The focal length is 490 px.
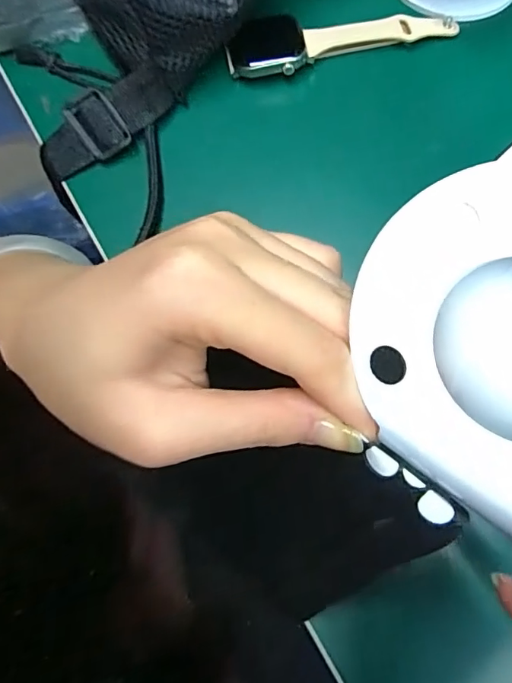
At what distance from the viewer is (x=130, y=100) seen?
0.253 m

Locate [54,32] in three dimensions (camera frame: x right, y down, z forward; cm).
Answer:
(-10.3, -17.3, 28.5)

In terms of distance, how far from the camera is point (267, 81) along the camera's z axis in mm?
257

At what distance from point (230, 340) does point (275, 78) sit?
196 millimetres

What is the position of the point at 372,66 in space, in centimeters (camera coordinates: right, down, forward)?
(6.9, -15.9, 25.7)

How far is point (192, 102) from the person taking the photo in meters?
0.258

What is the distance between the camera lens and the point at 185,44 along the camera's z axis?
23.6 cm

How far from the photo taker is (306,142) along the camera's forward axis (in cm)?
28.2

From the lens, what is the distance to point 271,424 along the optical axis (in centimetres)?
13.6

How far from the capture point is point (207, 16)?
228mm

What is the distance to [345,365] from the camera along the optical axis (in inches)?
4.81

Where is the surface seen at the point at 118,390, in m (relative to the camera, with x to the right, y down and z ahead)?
(-0.029, 0.010, 0.134)

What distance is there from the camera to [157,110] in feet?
0.847
